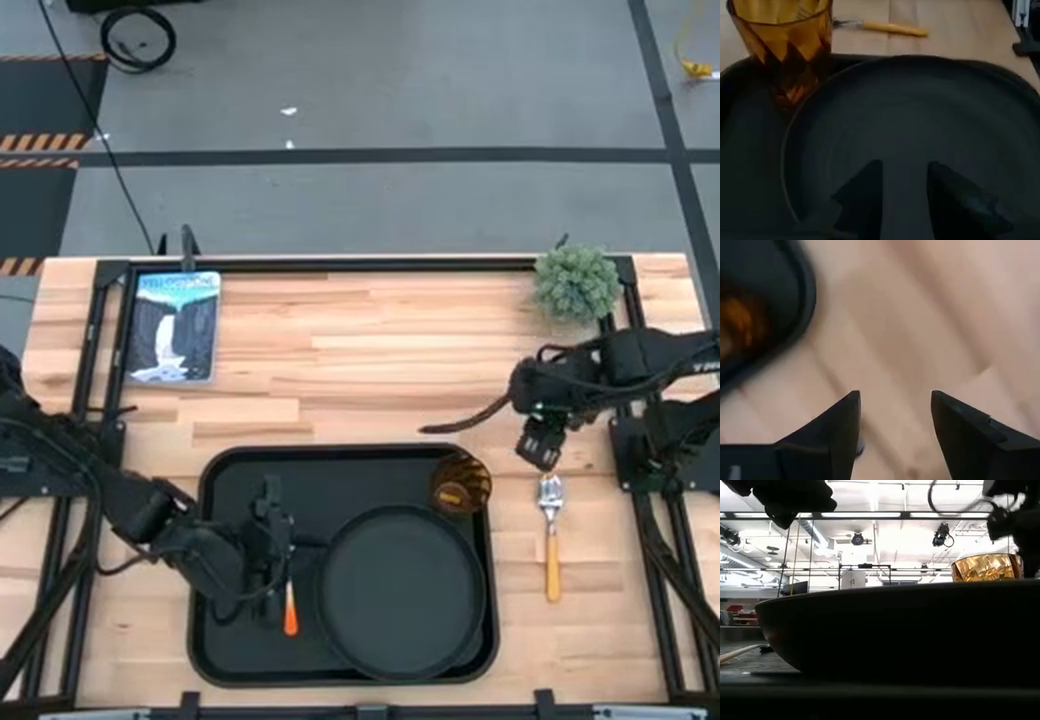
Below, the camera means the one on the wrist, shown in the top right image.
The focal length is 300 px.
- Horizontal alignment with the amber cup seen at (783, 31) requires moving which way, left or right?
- Left
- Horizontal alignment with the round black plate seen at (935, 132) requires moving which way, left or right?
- Right
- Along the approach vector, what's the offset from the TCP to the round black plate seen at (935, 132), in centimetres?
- 18.8 cm
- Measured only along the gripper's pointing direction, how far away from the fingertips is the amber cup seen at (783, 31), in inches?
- 6.0 in
